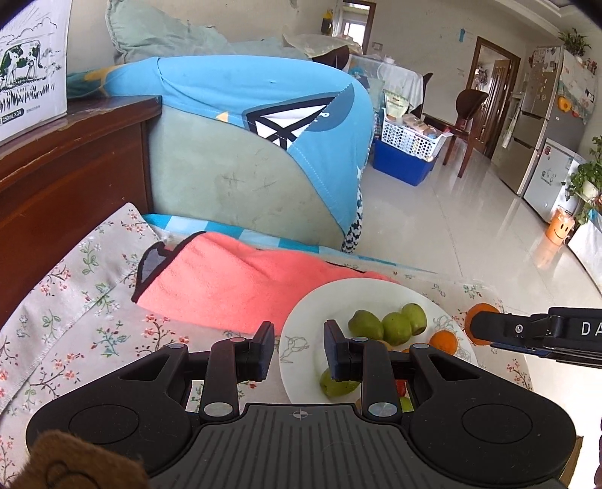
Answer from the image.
Q1. Is the point at 400,300 farther from the camera than the point at 374,38, or is it the other way around?
A1. point at 374,38

Q2. How far does the camera sit from the point at 413,151 in inches?
A2. 59.8

Q3. Which is at less depth: the point at 522,189 or the point at 268,240?
A3. point at 268,240

Q4. The point at 310,141 is less than 10 inches from camera, true? (yes/no)
A4. No.

Q5. What's the depth of the point at 274,436 in this frame in inches?
A5. 2.1

